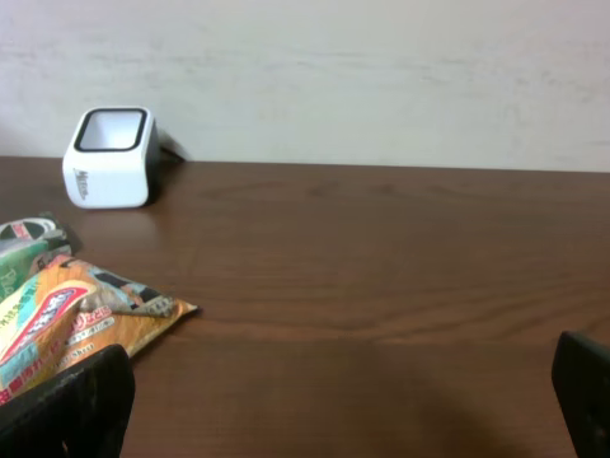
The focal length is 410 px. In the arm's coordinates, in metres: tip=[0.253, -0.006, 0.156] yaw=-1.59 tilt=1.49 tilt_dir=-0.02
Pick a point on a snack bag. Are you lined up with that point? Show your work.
Snack bag: pixel (76, 311)
Going straight down, the gripper lands: below the image
Error right in the image ≈ -0.173 m
Error up in the image ≈ 0.150 m
Image right, in the arm's axes = (cos(yaw), sin(yaw)) = (cos(-1.59), sin(-1.59)) = (-0.019, -1.000)
Image up, in the arm's axes = (-sin(yaw), cos(yaw)) = (1.000, -0.019)
Move = error right * image right + error up * image up = -0.173 * (-0.019, -1.000) + 0.150 * (1.000, -0.019) = (0.153, 0.170) m
Goal = tip + move = (0.253, -0.006) + (0.153, 0.170) = (0.406, 0.164) m
Length of the move = sqrt(0.153^2 + 0.170^2) = 0.229 m
Lined up (within 0.02 m)? 0.229 >= 0.02, so no
